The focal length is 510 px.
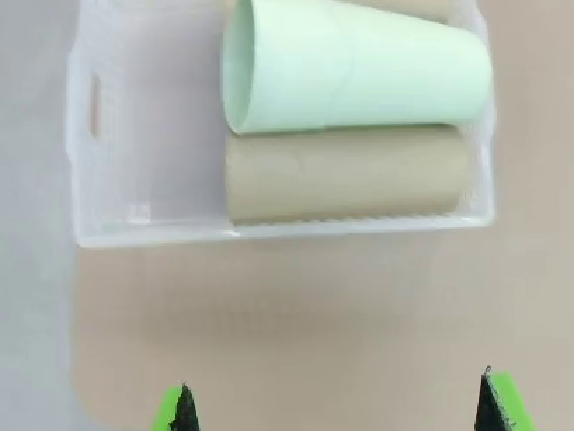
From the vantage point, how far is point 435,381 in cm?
39.6

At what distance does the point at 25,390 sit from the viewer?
4.232ft

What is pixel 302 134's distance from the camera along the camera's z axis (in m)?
0.318

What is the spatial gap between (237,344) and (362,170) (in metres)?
0.182

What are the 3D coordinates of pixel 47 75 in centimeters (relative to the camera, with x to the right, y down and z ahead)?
(-68.6, -40.2, 130.5)

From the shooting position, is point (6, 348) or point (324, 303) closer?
point (324, 303)

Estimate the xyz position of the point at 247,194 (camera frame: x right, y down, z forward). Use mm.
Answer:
(-25, -13, 322)

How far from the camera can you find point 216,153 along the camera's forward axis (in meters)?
0.410

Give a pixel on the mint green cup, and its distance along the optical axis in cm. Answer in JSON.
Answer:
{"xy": [352, 80], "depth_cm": 27.3}

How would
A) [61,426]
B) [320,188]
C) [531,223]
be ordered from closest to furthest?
[320,188] < [531,223] < [61,426]

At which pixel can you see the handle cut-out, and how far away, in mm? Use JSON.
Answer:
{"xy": [94, 107], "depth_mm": 419}

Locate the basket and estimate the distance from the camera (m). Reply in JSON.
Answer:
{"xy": [155, 200], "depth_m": 0.413}

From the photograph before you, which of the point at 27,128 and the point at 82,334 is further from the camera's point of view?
the point at 27,128

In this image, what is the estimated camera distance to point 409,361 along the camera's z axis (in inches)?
15.64

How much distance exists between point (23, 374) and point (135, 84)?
1.220 meters

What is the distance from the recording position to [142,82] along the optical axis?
1.366 ft

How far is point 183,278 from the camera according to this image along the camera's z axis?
41.1 centimetres

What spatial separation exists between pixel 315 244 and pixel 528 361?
8.30 inches

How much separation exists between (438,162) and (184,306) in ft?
0.760

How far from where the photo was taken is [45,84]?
51.38 inches
